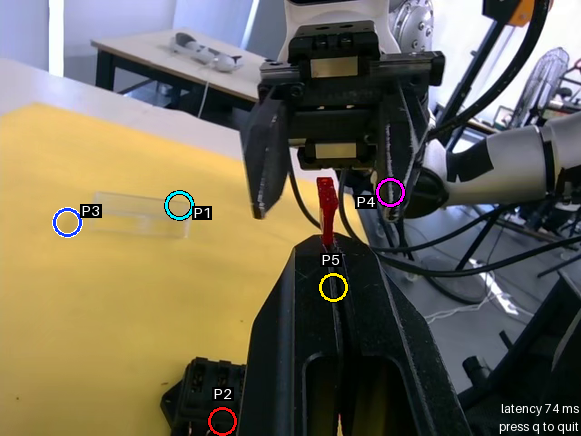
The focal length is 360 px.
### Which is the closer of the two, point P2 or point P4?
Point P4

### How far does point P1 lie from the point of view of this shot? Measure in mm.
401mm

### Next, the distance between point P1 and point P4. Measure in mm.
333mm

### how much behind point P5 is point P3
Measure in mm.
272mm

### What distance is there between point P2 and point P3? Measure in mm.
249mm

